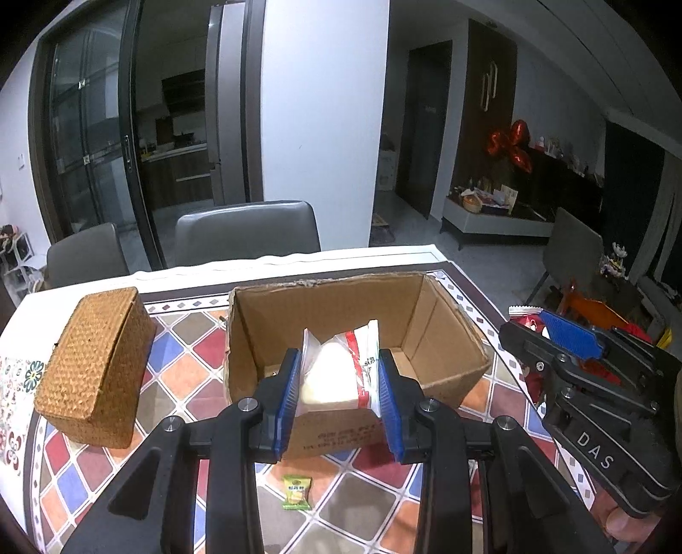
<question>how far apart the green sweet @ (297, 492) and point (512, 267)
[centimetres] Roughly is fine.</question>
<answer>Around 253 cm.</answer>
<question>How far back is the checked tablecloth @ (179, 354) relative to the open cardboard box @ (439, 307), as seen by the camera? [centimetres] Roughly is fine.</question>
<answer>Around 8 cm.</answer>
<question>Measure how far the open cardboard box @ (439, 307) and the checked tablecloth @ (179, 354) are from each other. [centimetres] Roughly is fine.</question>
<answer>Around 39 cm.</answer>
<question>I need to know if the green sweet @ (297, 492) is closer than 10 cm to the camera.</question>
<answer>No.</answer>
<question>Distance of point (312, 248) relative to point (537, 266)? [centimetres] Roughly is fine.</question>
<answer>Around 260 cm.</answer>
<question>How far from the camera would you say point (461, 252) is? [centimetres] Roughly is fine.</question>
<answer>Around 219 cm.</answer>
